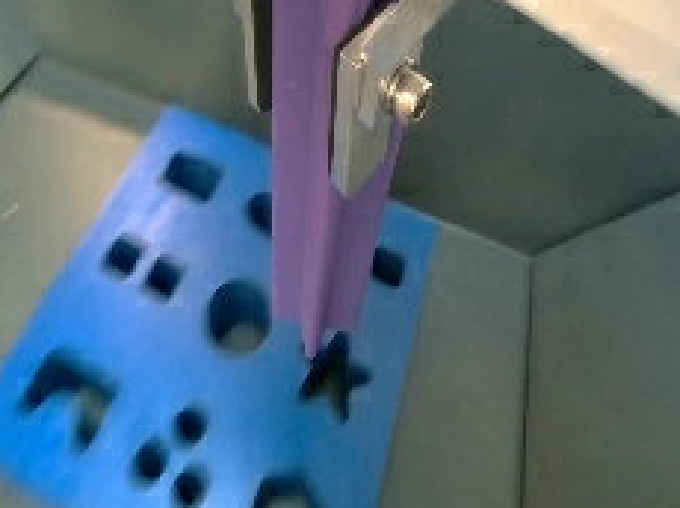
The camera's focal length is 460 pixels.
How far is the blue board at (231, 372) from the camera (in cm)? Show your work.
Physical size ~ 22.7 cm
Opposite edges: (50, 293), (388, 442)
Size in pixels = sqrt((388 - 50)**2 + (442 - 293)**2) = 369 px
Distance from the camera = focal length * physical size / size in pixels = 460 * 22.7 / 369 = 28.3 cm
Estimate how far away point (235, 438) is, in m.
0.264
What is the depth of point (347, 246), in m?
0.184
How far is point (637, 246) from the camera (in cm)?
31.2
